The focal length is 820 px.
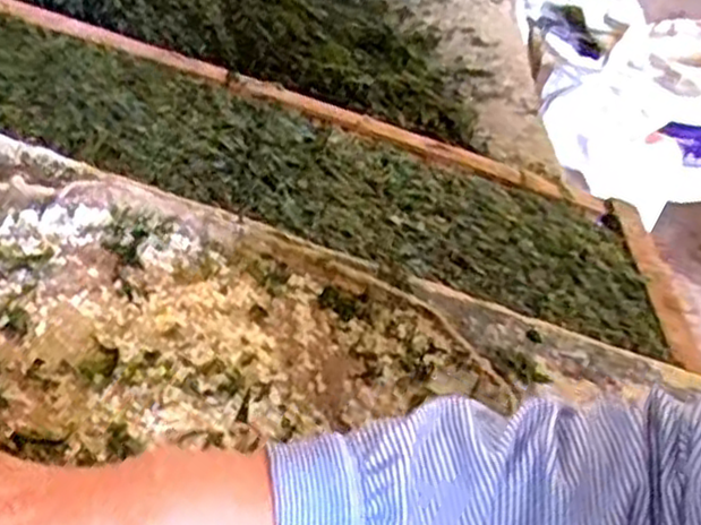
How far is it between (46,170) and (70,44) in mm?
248

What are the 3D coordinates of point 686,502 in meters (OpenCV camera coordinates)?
(0.111, 0.080, 0.285)

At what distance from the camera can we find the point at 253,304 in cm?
52.1

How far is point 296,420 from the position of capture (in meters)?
0.464

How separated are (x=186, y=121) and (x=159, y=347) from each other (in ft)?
1.009

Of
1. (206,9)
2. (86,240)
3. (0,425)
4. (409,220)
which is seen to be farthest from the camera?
(206,9)

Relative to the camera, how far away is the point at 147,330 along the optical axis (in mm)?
468

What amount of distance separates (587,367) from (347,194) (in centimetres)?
24.3

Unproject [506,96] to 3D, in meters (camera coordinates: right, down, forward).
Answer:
(0.221, -0.236, 1.182)

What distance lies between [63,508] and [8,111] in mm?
425

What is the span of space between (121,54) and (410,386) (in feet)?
1.549

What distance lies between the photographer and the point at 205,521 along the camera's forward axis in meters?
0.287

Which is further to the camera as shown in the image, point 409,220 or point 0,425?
point 409,220

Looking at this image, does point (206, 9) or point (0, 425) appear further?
point (206, 9)

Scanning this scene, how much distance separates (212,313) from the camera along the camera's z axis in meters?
0.497

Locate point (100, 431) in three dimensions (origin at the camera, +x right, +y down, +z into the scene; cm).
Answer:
(-12.5, 8.5, 40.6)

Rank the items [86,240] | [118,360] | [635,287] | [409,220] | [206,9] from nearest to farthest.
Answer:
[118,360] → [86,240] → [409,220] → [635,287] → [206,9]

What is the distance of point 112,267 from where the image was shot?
49.6 centimetres

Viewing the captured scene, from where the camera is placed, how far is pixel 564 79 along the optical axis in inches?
67.90

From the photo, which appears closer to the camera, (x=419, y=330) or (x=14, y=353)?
(x=14, y=353)

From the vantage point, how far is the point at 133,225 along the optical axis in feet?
1.712

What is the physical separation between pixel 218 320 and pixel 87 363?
0.289 ft

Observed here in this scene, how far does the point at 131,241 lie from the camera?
0.513 metres
